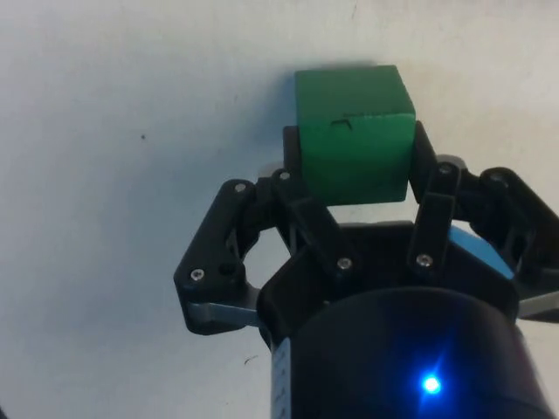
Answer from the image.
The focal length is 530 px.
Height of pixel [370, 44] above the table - 0.0 cm
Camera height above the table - 26.2 cm
